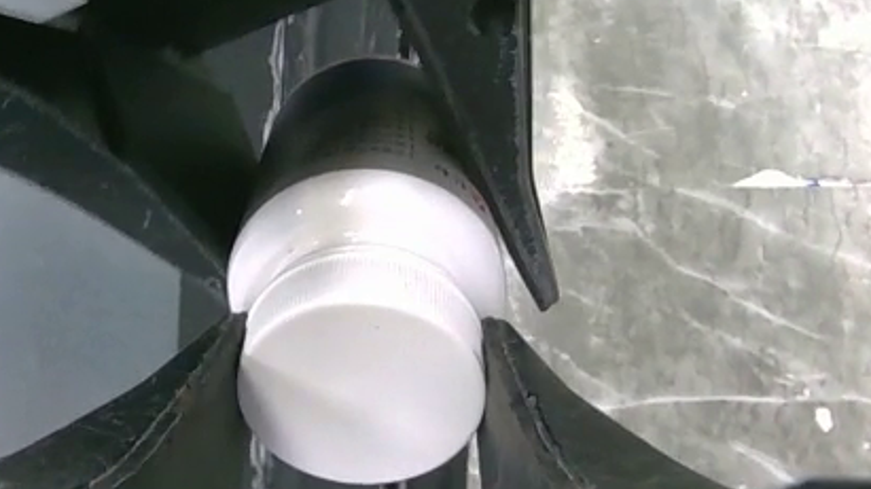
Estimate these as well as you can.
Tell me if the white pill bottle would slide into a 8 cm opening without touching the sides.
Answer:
yes
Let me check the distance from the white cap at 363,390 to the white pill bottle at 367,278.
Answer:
1.8 cm
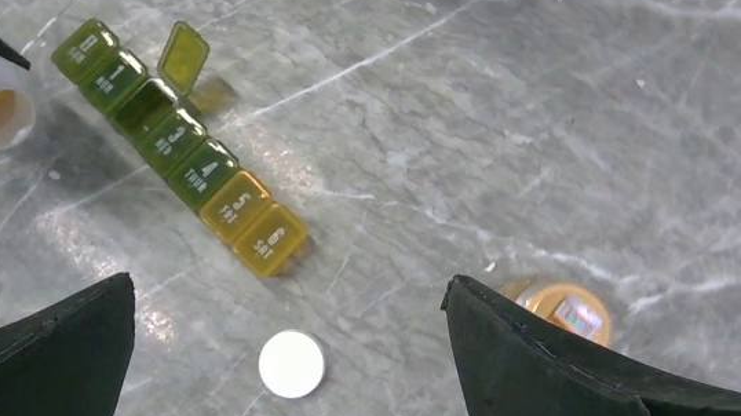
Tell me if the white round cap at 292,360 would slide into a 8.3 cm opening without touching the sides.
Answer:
yes
